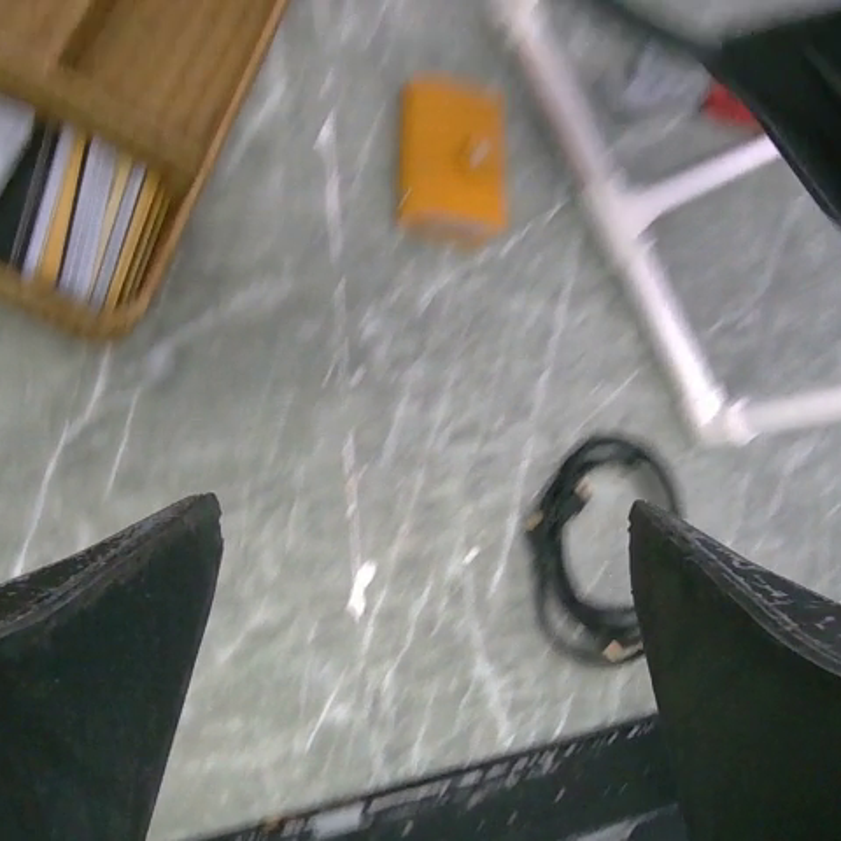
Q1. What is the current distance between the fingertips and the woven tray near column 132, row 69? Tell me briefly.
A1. Around 41.3 cm, I'd say.

